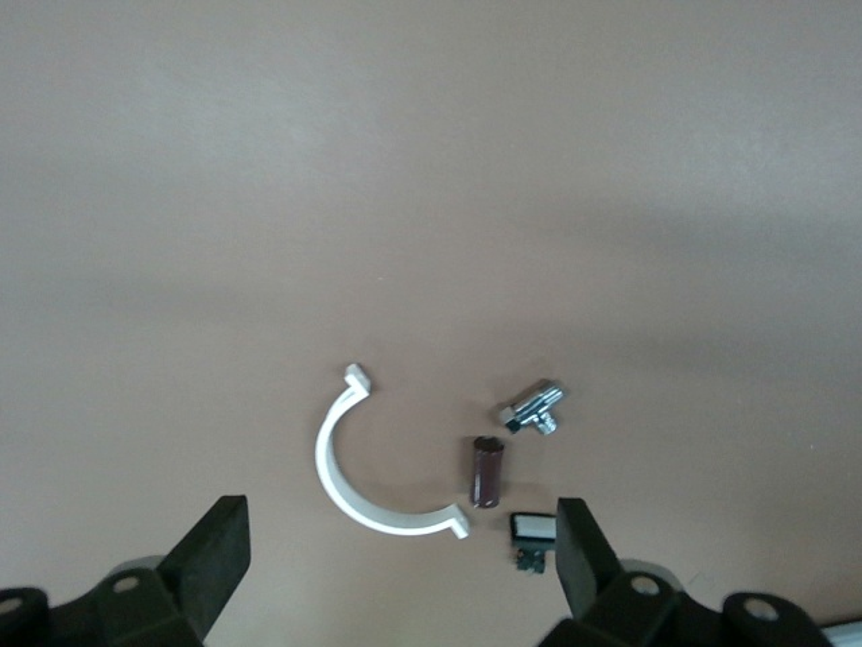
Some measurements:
Operator: What's the distance from the claw tips to the metal fitting at pixel (534,406)?
Robot: around 31.8 centimetres
